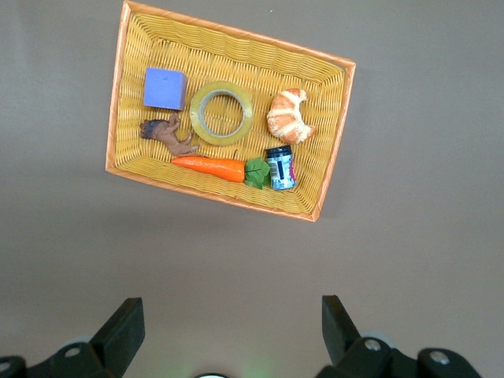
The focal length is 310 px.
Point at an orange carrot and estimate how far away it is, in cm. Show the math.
Location: (230, 169)
Opposite edges: (173, 158), (244, 172)
Apparent size = sqrt((244 - 173)^2 + (172 - 158)^2) = 72 px
Physical size ≈ 14.0 cm
Depth = focal length * physical size / apparent size = 310 * 14.0 / 72 = 60.3 cm
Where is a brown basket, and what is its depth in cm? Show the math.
Location: (160, 38)
Opposite edges: (112, 86), (339, 142)
Apparent size = sqrt((339 - 112)^2 + (142 - 86)^2) = 234 px
Physical size ≈ 39.2 cm
Depth = focal length * physical size / apparent size = 310 * 39.2 / 234 = 51.9 cm
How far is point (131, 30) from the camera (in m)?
0.483
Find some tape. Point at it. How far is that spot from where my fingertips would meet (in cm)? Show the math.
Where the fingertips would meet: pixel (233, 301), depth ≈ 16.4 cm
Tape: pixel (217, 88), depth ≈ 53.5 cm
Forward = object depth - fingertip depth = 53.5 - 16.4 = 37.1 cm
Right of the fingertips ≈ -5.3 cm
Down from the fingertips ≈ -23.8 cm
Total distance = sqrt(forward^2 + right^2 + down^2) = sqrt(37.1^2 + (-5.3)^2 + (-23.8)^2) = 44.4 cm
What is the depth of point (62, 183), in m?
0.594
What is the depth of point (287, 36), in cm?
55.1
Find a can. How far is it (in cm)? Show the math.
Location: (279, 157)
Opposite edges: (277, 147), (285, 189)
Apparent size = sqrt((285 - 277)^2 + (189 - 147)^2) = 43 px
Physical size ≈ 7.7 cm
Depth = focal length * physical size / apparent size = 310 * 7.7 / 43 = 55.5 cm
